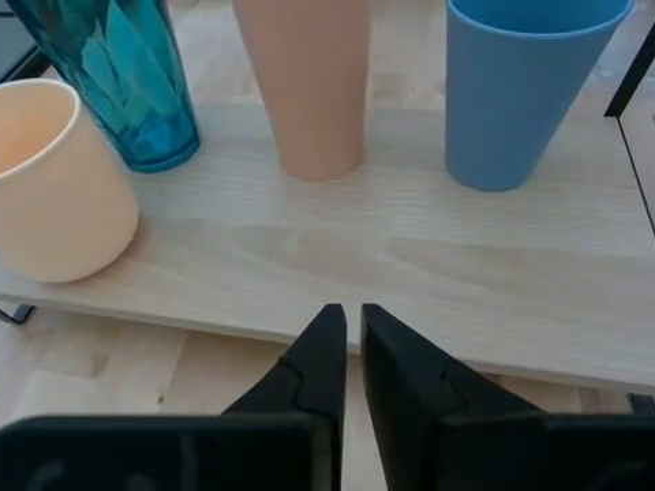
**Question:** Judging by the image, which way, down or up, should the shelf board at (519, 273) go to reach the blue cup at (524, 42)?
**Answer:** up

**Question:** From the camera's perspective, does the shelf board at (519, 273) sit right or left of the hand?
**Answer:** right

**Question:** left or right: which way should the blue cup at (524, 42) move to be centred horizontally in the shot?
**Answer:** left

